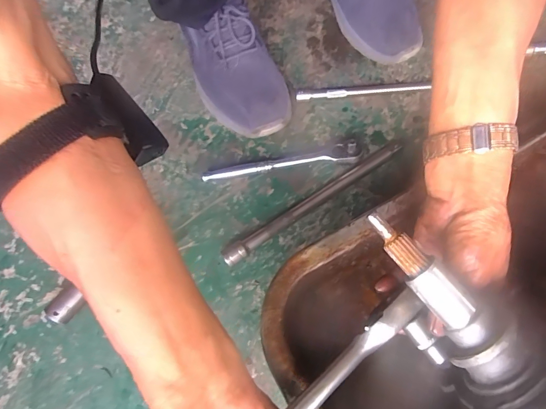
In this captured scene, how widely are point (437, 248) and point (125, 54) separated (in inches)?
18.43

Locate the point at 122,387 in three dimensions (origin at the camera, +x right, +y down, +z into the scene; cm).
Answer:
(-15.4, 18.9, 39.7)

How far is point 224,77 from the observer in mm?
444

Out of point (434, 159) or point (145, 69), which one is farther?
point (145, 69)

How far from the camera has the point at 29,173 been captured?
0.218 metres

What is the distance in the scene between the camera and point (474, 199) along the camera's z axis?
0.255 metres

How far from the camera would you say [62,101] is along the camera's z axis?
0.232m

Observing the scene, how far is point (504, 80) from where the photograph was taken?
24.0 cm

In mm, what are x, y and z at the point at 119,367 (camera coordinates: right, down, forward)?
(-160, 172, 406)

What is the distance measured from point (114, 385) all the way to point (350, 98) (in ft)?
1.404

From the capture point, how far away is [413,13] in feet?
1.531

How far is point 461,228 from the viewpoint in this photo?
0.842 ft

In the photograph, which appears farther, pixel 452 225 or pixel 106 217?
pixel 452 225

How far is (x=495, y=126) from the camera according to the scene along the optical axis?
0.806ft

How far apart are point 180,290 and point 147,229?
0.142ft

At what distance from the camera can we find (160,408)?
8.59 inches

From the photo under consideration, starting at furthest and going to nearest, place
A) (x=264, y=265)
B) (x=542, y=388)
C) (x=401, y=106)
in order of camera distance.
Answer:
1. (x=401, y=106)
2. (x=264, y=265)
3. (x=542, y=388)

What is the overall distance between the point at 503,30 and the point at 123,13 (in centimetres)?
50.9

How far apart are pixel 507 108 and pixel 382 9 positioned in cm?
28.9

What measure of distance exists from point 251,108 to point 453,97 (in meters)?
0.242

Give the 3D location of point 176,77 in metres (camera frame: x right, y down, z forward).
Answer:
(-0.127, -0.170, 0.506)

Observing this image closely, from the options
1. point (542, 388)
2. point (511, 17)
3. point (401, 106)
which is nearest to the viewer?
point (542, 388)

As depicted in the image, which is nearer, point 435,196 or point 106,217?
point 106,217
